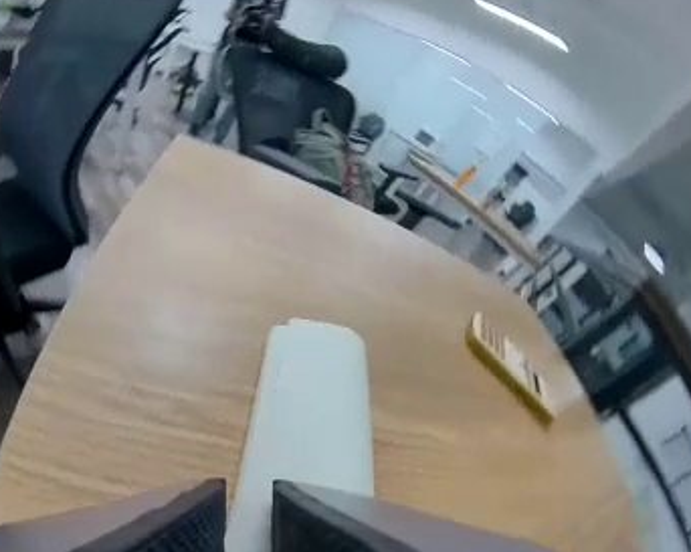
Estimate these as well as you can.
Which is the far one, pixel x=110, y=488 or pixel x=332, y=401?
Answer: pixel x=332, y=401
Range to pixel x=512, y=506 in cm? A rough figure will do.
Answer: 20 cm
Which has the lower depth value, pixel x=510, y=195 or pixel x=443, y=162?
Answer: pixel x=443, y=162
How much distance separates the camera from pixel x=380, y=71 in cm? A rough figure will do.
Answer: 498 cm
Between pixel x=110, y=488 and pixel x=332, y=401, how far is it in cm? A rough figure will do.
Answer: 11 cm
